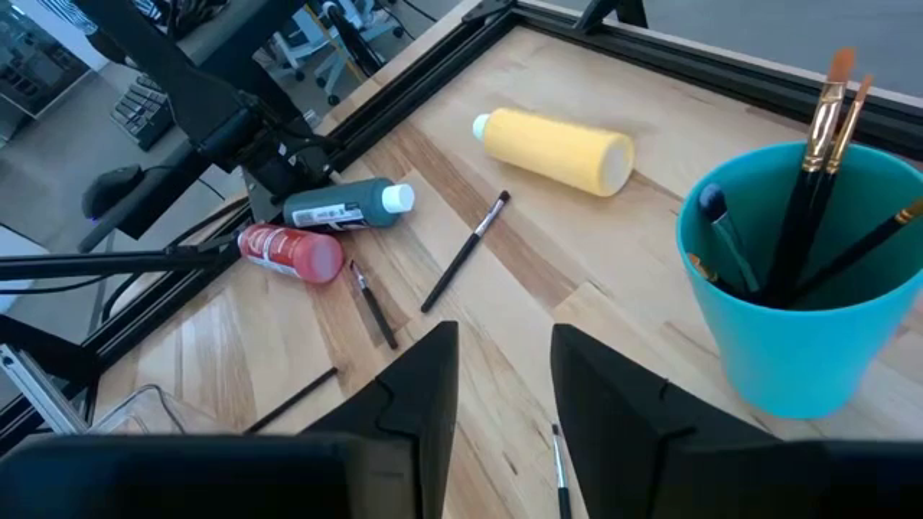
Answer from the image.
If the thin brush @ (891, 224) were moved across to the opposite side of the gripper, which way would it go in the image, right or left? left
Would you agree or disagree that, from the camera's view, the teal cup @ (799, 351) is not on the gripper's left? agree
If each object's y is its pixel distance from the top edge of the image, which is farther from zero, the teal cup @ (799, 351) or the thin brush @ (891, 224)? the teal cup
